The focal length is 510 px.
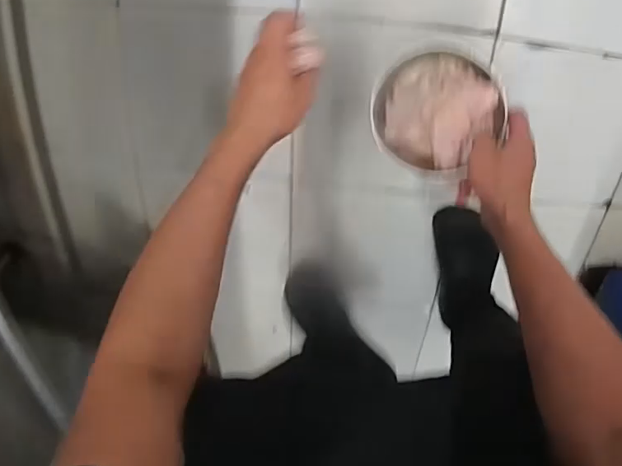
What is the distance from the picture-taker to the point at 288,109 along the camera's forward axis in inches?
19.17

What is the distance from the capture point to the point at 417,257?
2.997 ft

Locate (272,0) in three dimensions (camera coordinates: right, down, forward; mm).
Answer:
(-62, -337, 686)

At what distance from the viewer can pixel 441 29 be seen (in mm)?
681

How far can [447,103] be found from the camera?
52.8 centimetres

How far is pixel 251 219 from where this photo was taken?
984mm

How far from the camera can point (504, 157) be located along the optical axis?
491mm

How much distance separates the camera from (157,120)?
0.85 meters

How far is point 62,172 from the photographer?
3.139ft

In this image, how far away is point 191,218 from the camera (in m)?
0.42

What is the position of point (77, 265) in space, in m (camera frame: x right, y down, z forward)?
(-0.547, 0.097, 1.102)

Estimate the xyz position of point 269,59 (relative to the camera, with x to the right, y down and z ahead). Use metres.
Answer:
(-0.043, -0.171, 0.483)
